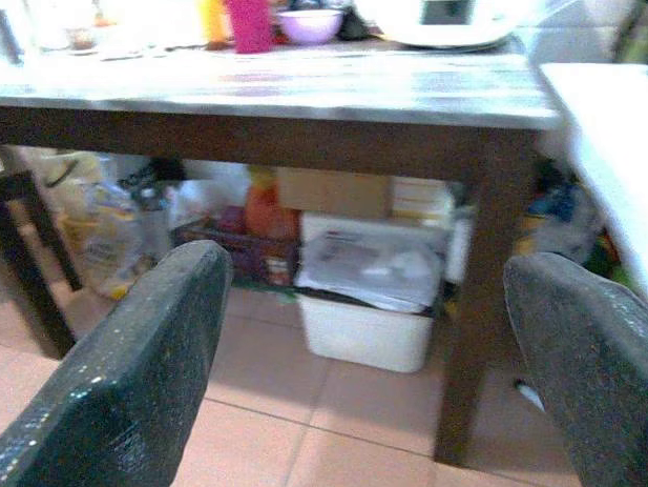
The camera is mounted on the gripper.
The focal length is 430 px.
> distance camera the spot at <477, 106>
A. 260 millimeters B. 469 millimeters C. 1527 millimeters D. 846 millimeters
B.
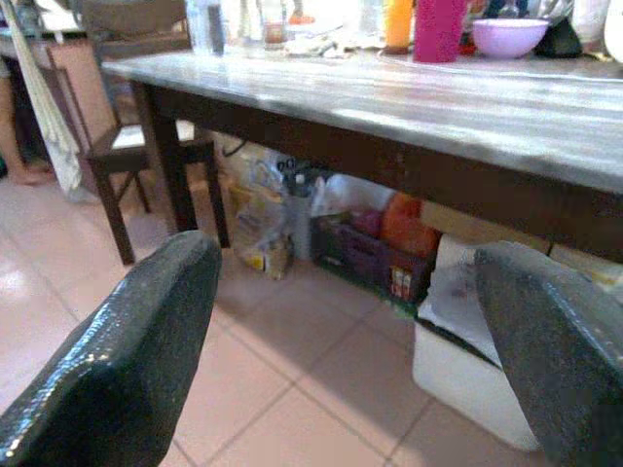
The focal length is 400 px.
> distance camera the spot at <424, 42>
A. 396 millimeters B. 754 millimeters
B.
